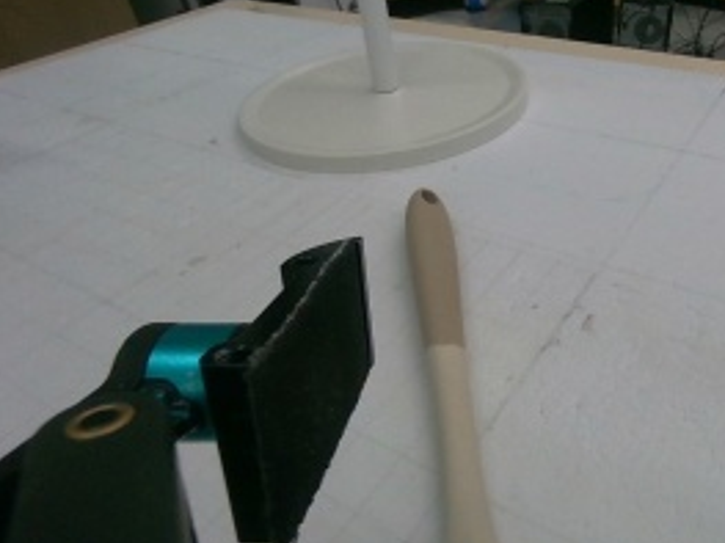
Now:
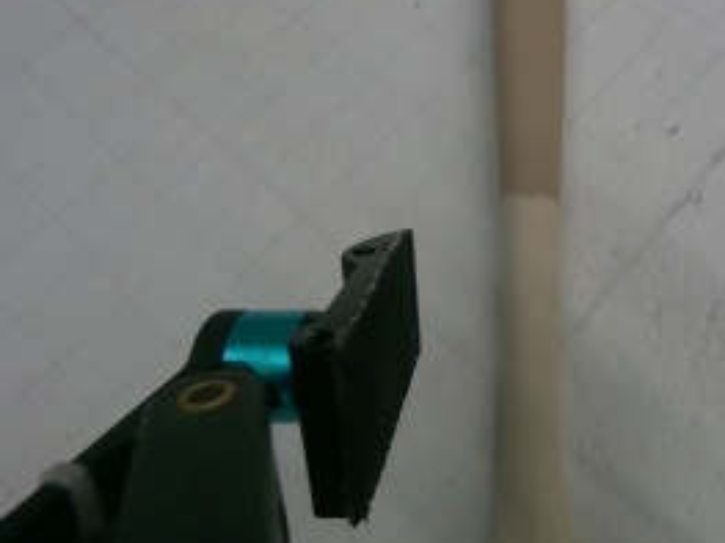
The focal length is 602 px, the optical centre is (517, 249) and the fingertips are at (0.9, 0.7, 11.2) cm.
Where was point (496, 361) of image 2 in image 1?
[435, 458]
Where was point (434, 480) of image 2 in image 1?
out of view
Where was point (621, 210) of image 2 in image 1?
[508, 355]
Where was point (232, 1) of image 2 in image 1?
[224, 276]
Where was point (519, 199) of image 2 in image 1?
[437, 348]
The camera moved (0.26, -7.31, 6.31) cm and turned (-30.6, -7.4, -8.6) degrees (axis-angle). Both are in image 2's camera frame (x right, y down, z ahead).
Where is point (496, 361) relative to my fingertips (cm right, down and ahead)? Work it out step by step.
In image 1: (435, 458)
Lens distortion: small
Corrected for the turn = (435, 458) rotated by (30.6, 7.4, 8.6) degrees = (511, 119)
Parallax in y = 119 - 361 = -242 px
Pixels from centre = 119 - 249 = -130 px
Depth = (focal length * move down - pixels from centre * move ahead) / parallax = (602 * (-7.31) - (-130) * 6.31) / (-242) = (-4400.62 - (-820.3)) / (-242) = -3580.32 / (-242) = 14.8 cm
Right of the camera = (x - centre x) * depth / focal length = (496 - 517) * 14.8 / 602 = -0.5 cm
Down from the camera = (y - centre y) * depth / focal length = (361 - 249) * 14.8 / 602 = 2.8 cm
From the fingertips = (right, down, depth) - fingertips = (-0.5, 2.8, 14.8) - (0.9, 0.7, 11.2) = (-1.4, 2.1, 3.6) cm
Between the fingers? no
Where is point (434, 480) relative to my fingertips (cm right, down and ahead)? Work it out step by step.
In image 1: out of view, so can't triangulate
Depth: about 13.8 cm
Right of the camera = (x - centre x) * depth / focal length = (434 - 517) * 13.8 / 602 = -1.9 cm
Down from the camera = (y - centre y) * depth / focal length = (480 - 249) * 13.8 / 602 = 5.3 cm
From the fingertips = (right, down, depth) - fingertips = (-1.9, 5.3, 13.8) - (0.9, 0.7, 11.2) = (-2.8, 4.6, 2.6) cm
Between the fingers? no
